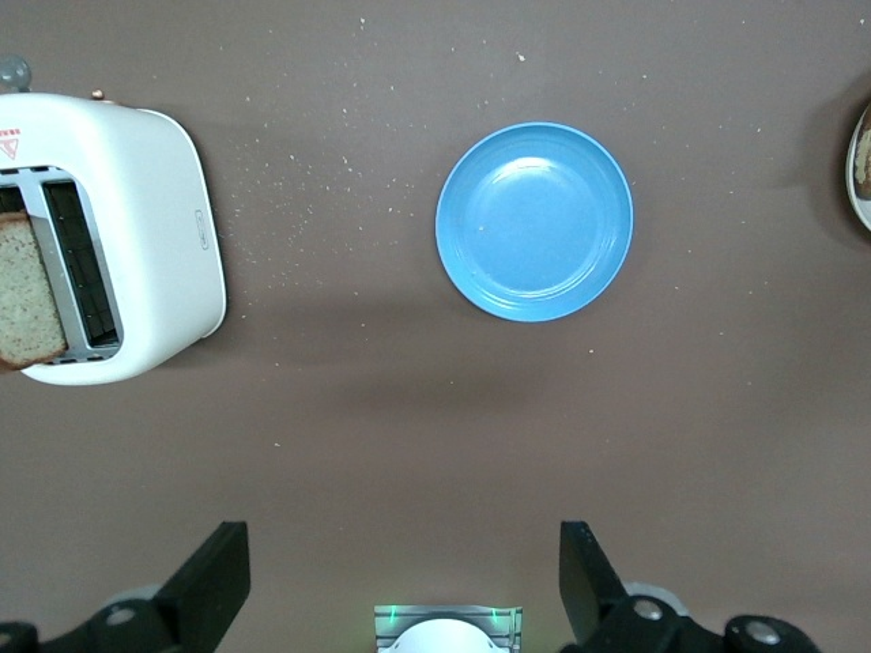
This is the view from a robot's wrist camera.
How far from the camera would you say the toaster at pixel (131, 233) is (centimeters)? 39.8
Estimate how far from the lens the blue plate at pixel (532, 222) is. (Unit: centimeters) 54.5
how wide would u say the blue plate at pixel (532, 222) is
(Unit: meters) 0.198
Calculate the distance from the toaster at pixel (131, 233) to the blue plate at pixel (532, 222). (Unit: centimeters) 36.4
